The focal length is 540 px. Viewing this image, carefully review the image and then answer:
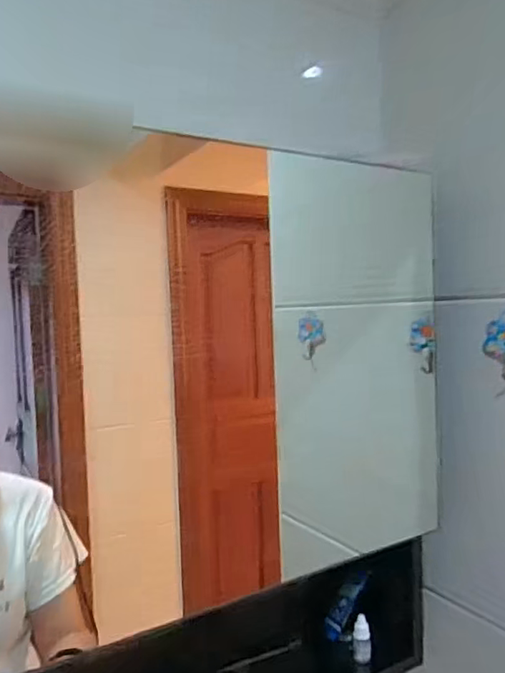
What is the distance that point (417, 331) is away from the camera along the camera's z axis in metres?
0.723

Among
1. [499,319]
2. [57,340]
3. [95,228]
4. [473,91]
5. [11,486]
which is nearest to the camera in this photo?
[499,319]

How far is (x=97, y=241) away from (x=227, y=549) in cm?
141.2

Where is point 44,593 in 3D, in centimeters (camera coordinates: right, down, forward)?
(-32.9, 40.7, 84.9)

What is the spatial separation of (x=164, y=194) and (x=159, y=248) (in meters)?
0.202

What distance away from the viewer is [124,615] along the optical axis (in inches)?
71.39

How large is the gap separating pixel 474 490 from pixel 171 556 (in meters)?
1.569

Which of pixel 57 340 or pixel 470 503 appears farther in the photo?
pixel 57 340

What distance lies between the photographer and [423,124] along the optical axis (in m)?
0.794

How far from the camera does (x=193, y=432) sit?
235.1cm

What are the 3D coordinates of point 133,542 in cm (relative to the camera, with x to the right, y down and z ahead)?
(-42.3, 73.3, 190.2)

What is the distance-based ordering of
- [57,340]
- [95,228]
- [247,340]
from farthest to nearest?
[247,340] → [95,228] → [57,340]

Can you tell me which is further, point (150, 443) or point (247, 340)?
point (247, 340)

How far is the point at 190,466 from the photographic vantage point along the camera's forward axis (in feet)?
7.695

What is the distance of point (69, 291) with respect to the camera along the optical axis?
180.7 centimetres

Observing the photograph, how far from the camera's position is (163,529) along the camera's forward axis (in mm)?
1987

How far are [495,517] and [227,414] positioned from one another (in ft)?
5.792

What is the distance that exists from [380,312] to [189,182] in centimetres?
140.1

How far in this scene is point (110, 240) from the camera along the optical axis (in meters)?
2.101

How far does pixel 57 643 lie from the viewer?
0.844 metres

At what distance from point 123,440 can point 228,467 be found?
0.608 metres

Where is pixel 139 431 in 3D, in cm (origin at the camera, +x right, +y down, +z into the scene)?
(-41.6, 35.1, 196.8)

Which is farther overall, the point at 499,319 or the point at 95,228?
the point at 95,228
